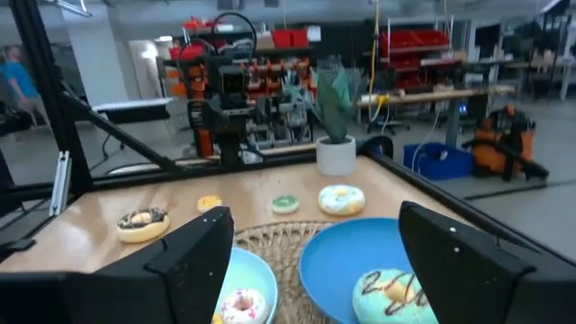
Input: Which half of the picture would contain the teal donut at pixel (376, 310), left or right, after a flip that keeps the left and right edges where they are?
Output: right
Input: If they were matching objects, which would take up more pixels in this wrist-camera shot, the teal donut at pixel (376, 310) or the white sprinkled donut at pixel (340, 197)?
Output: the teal donut
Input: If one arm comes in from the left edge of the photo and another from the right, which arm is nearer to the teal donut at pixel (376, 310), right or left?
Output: right
